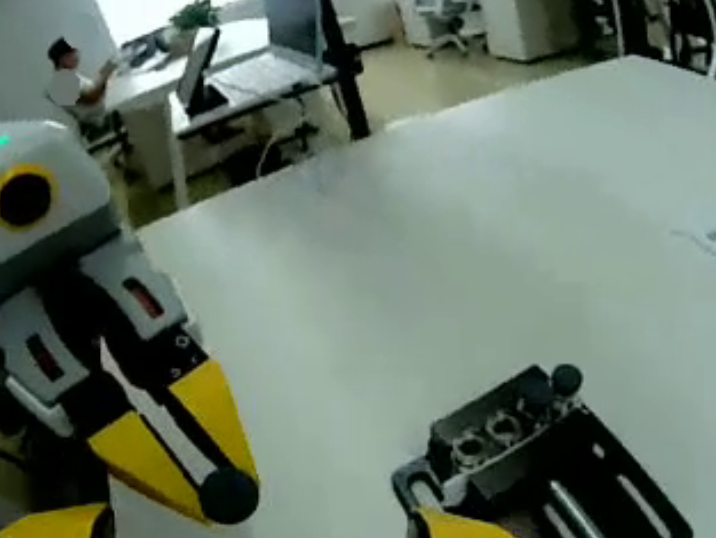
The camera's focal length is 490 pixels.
### Please give distance of the spot at pixel <319, 259> from the vise at pixel <541, 463>.
Approx. 31.7 cm.

### Now find how far the spot at pixel <579, 14> is from the spot at pixel <72, 211>.
Approx. 447.9 cm.

### Depth estimate for the vise at pixel <541, 463>, please.
Approx. 23.2 cm.

### I'd like the distance from the camera to the spot at pixel <520, 470>.
Approx. 23.1 cm.

